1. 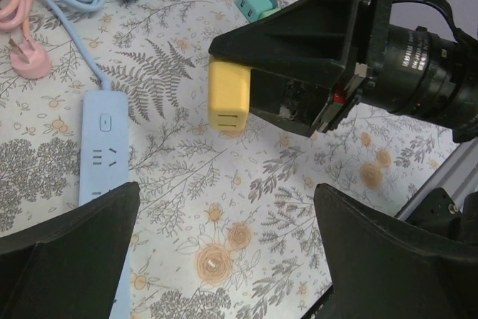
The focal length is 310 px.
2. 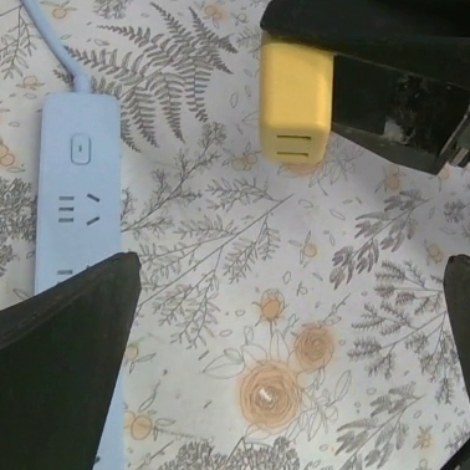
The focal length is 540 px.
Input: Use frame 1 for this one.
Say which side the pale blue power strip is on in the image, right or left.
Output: Left.
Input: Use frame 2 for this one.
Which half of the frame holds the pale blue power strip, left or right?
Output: Left.
